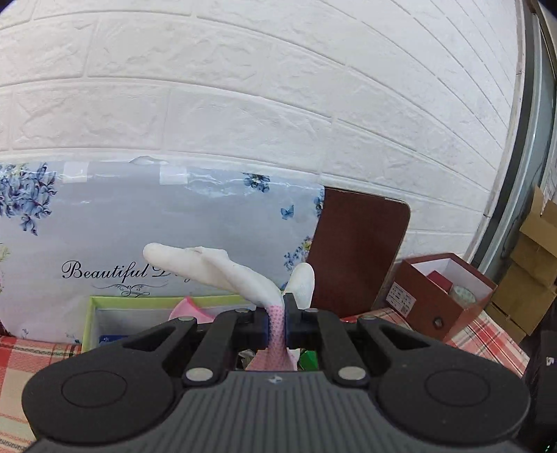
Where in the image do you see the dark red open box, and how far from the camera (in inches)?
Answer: (441, 296), 16.2 inches
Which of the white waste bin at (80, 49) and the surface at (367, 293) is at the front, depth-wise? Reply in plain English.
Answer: I can't find the white waste bin in this picture.
